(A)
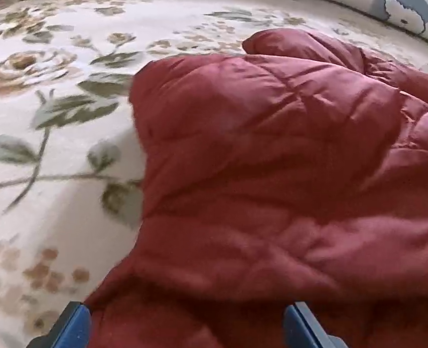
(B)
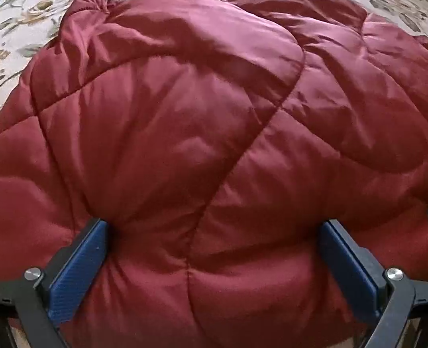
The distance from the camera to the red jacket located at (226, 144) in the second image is 0.105 m.
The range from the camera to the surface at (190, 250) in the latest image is 0.099 m.
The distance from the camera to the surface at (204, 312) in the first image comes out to 0.139 m.
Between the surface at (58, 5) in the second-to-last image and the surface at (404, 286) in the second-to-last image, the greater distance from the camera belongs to the surface at (58, 5) in the second-to-last image.
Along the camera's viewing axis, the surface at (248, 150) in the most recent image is 0.106 m out.
